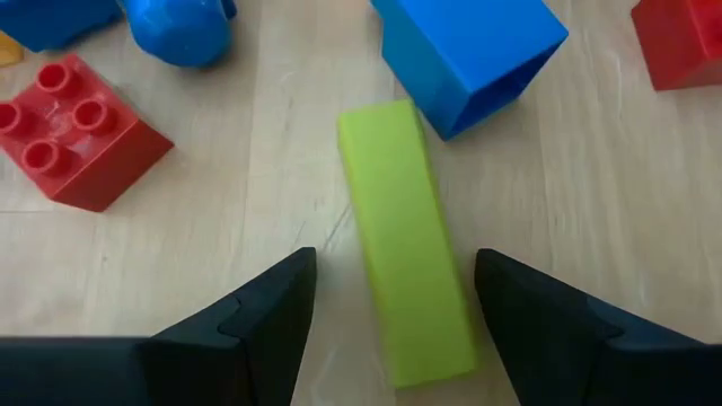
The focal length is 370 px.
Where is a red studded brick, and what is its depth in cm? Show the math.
Position in the image: (78, 134)
Edges: (29, 178), (117, 95)
Size in pixels = √((117 - 29)² + (178 - 95)²) = 121 px
Actual size ≈ 3.2 cm
Distance from the camera = focal length × actual size / size in pixels = 370 × 3.2 / 121 = 9.8 cm
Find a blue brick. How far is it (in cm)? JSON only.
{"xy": [468, 51], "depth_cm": 9.0}
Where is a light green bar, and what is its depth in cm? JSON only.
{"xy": [407, 248], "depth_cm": 9.6}
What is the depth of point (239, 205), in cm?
11.3
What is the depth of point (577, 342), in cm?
6.4
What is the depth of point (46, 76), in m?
0.100
